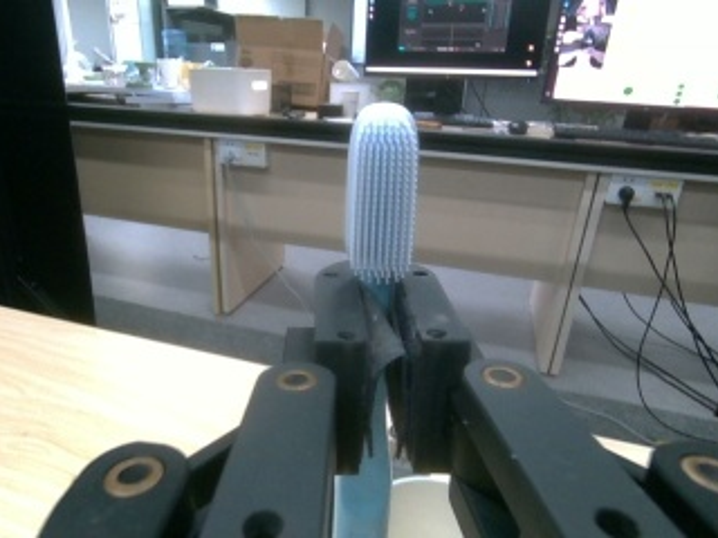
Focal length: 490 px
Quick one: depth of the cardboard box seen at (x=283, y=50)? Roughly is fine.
69 inches

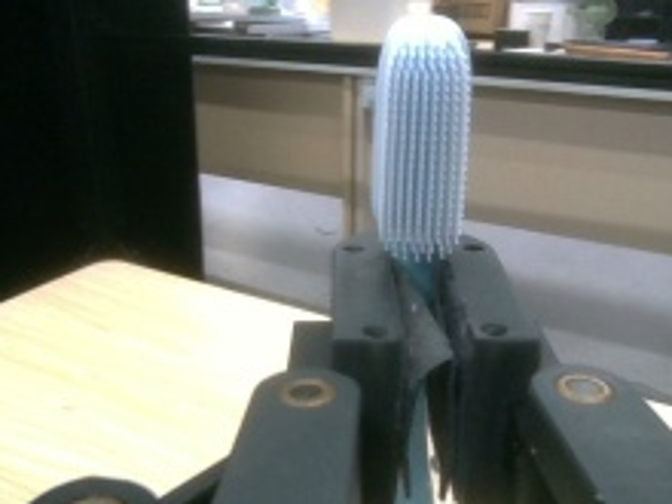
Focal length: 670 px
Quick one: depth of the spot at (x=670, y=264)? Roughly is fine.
87 inches

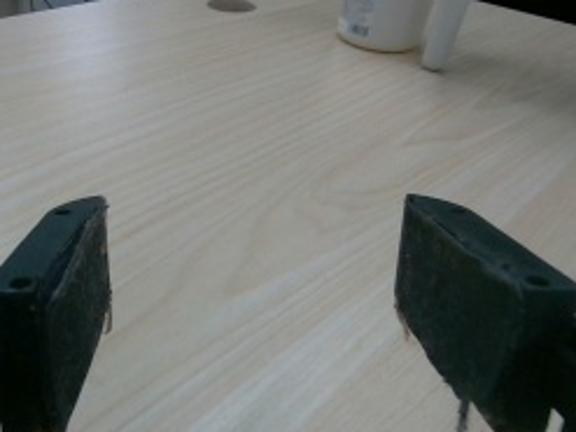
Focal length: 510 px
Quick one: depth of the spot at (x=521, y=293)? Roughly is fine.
3 inches

